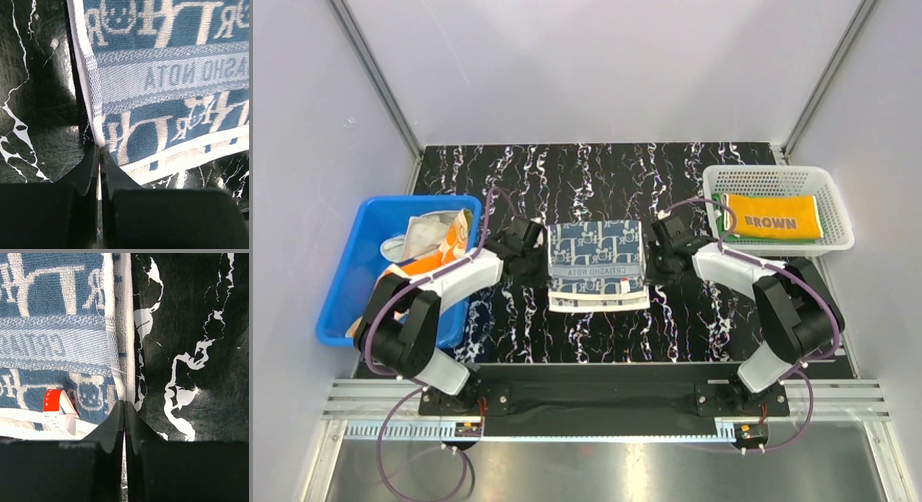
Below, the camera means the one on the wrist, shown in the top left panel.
Hey, is the navy-patterned towel at (185,68) within 4 cm of your fingertips right now? (Y/N)
N

